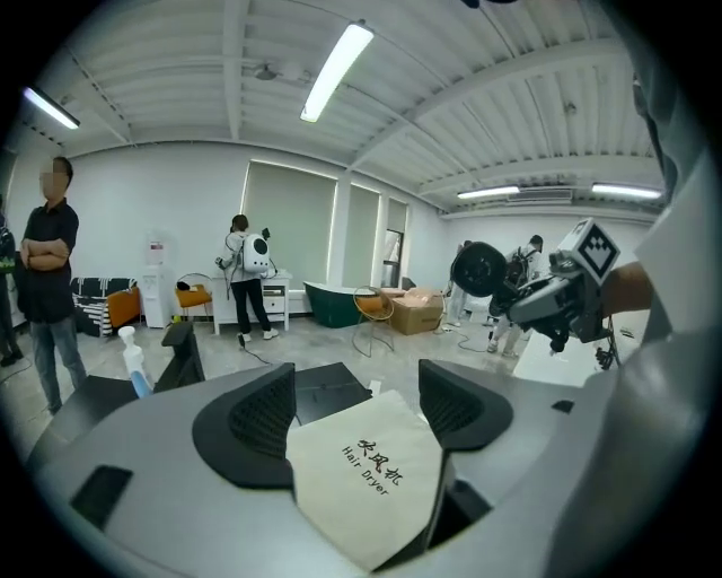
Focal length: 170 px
straight-line distance the spot at (291, 213) to the spot at (507, 213) (m): 4.4
distant one of the spot at (305, 220), the spot at (487, 365): spot at (305, 220)
nearer of the spot at (291, 213) and the spot at (401, 350): spot at (401, 350)
measured depth of the spot at (507, 213) (m): 2.9
the spot at (298, 200) z distance from camera (m): 2.6
